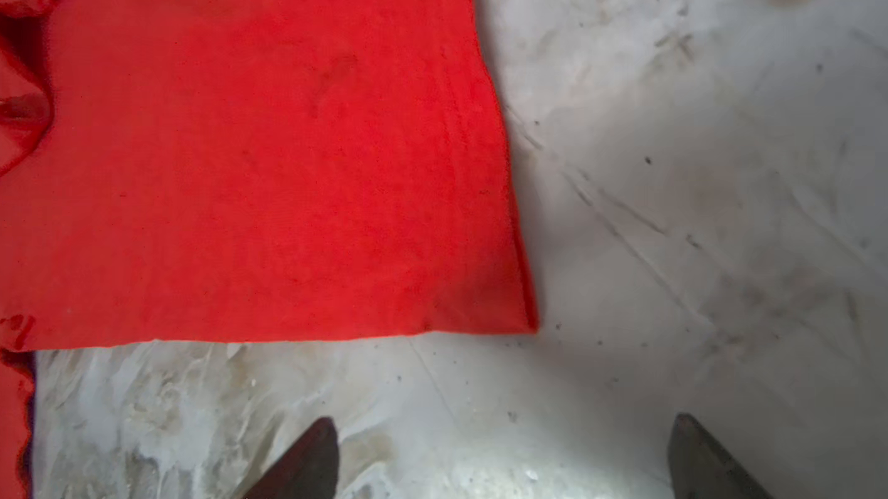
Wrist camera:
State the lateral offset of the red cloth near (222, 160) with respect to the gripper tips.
123 mm left.
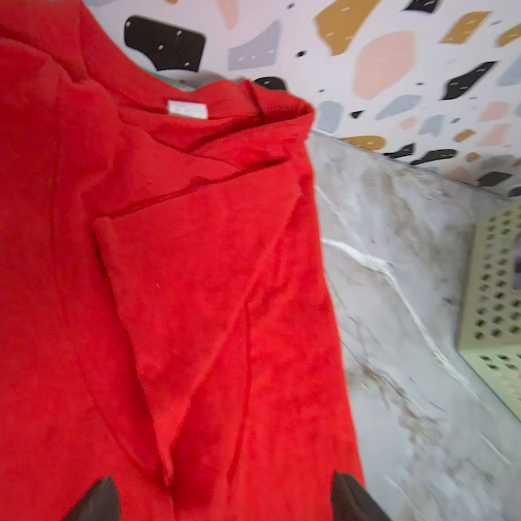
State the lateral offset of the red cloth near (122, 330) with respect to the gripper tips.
55 mm left.
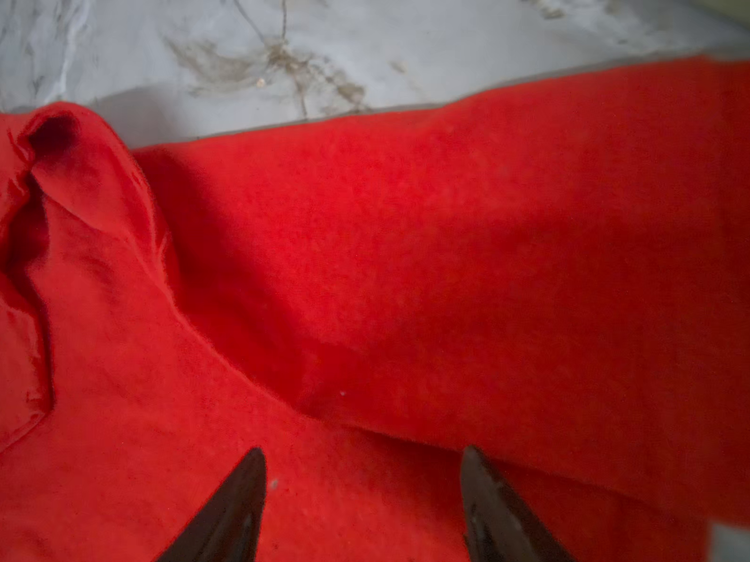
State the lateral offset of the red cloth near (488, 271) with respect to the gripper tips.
41 mm right.
